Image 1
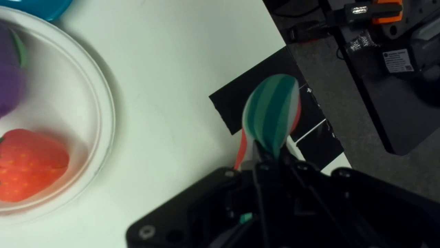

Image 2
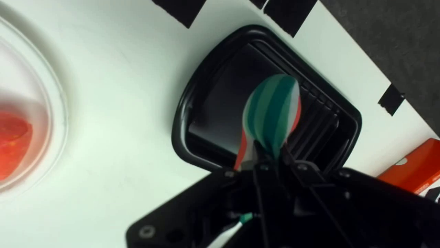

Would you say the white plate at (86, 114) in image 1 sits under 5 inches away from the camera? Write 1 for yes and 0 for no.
0
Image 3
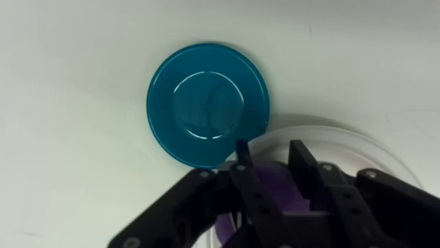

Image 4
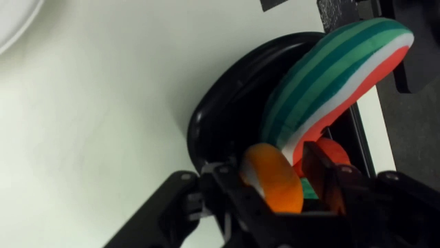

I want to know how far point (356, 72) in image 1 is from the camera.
Approximately 13.1 inches.
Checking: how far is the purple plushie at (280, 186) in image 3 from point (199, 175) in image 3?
Approximately 2.4 inches.
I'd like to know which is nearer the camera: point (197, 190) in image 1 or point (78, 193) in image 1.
Point (197, 190) in image 1.
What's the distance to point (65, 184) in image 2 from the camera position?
Approximately 9.9 inches.
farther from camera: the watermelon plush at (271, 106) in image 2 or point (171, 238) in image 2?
The watermelon plush at (271, 106) in image 2.
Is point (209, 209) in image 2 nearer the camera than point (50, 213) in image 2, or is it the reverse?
Point (209, 209) in image 2.
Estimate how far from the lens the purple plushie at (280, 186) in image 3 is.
Approximately 6.1 inches.
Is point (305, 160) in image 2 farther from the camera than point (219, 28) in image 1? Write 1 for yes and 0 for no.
1
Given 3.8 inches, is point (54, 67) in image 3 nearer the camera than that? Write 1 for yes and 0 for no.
0
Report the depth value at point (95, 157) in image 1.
Approximately 9.4 inches.
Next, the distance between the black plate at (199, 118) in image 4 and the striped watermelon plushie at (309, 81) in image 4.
Approximately 2.9 inches.
